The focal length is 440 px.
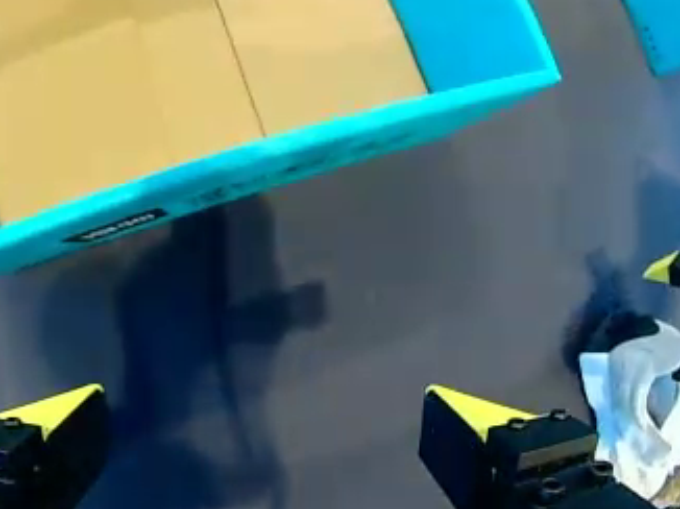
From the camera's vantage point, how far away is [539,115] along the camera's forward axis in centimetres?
39.1

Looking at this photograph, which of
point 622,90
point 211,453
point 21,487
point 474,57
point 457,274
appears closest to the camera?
point 21,487

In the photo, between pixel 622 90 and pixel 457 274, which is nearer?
pixel 457 274

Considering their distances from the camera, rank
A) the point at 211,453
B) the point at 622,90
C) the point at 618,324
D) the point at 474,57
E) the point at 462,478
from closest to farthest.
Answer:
the point at 462,478
the point at 474,57
the point at 211,453
the point at 618,324
the point at 622,90

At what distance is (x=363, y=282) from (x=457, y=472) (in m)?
0.243

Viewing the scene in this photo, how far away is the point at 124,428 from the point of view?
28.4cm

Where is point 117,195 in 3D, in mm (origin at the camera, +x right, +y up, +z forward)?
(-86, 23, 154)

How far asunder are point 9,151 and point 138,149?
4.06 inches

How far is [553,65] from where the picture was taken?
0.223 metres

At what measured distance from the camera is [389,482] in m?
0.351

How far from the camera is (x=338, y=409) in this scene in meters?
0.334

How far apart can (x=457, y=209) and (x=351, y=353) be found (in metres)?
0.146

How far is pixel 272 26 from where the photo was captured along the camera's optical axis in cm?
30.7

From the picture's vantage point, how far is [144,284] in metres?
0.287

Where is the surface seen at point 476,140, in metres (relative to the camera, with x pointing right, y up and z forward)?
(0.122, 0.097, 0.366)

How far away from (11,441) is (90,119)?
0.272m

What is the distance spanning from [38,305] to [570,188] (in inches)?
19.07

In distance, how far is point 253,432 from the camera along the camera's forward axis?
1.030ft

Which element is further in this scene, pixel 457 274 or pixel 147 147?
pixel 457 274

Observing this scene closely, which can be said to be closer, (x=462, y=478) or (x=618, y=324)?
(x=462, y=478)

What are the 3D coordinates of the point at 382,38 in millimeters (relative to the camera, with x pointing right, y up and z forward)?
(41, 177, 336)

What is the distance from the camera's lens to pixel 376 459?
1.136 feet

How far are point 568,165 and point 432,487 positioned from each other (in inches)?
13.18
